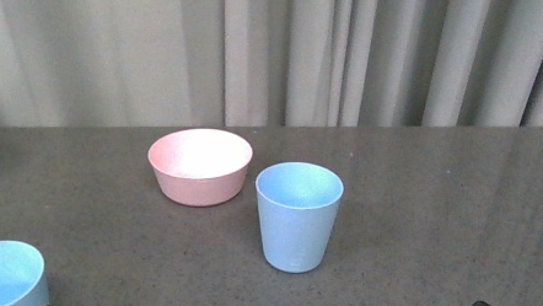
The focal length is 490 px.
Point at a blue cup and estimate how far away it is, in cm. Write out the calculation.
Position in the image: (299, 194)
Opposite edges: (299, 162), (299, 272)
Span in pixels = 272 - 162 = 110 px
True span ~ 10.4 cm
Distance = focal length * true span / span in pixels = 490 * 10.4 / 110 = 46.3 cm
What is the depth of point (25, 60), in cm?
68.9
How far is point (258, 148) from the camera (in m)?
0.687
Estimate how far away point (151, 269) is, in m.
0.470
